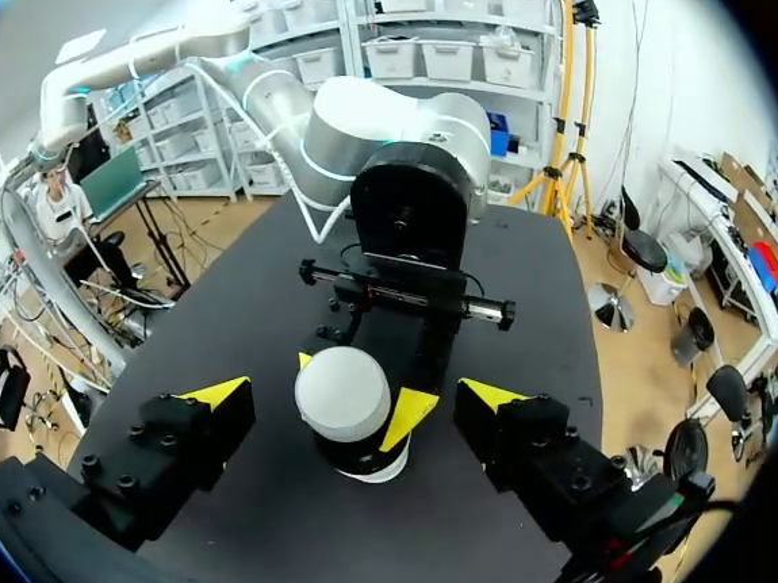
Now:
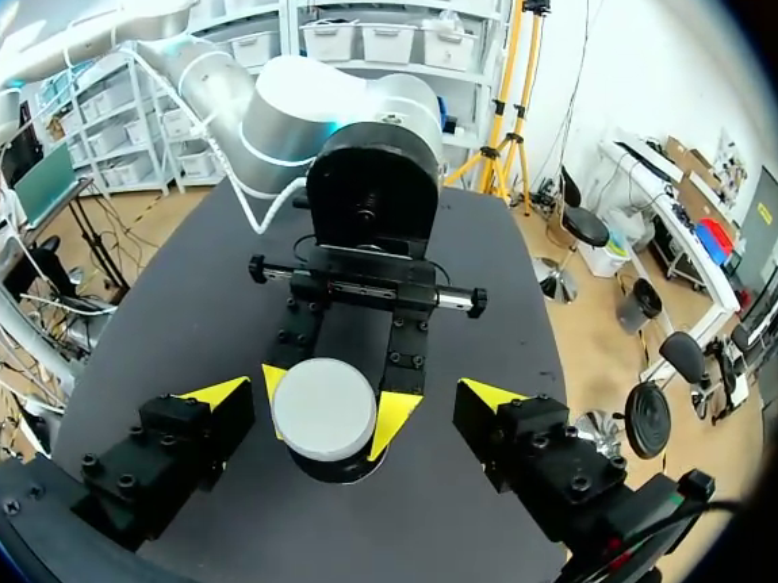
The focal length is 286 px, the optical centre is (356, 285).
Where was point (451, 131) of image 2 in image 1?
[514, 151]
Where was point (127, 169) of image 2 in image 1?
[196, 175]
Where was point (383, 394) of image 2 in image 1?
[402, 390]
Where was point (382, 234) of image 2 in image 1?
[420, 245]
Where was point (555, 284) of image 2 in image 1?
[613, 312]
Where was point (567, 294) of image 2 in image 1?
[624, 322]
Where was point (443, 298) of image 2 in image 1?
[473, 308]
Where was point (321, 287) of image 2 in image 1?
[361, 290]
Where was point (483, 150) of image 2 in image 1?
[546, 170]
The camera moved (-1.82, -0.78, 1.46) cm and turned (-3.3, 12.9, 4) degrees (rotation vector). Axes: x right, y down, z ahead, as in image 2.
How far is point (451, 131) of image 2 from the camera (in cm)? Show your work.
In image 1: (514, 151)
Lens distortion: too large to triangulate
Estimated depth: about 152.2 cm
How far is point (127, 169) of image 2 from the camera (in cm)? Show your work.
In image 1: (196, 175)
Lens distortion: too large to triangulate
Estimated depth: about 189.1 cm
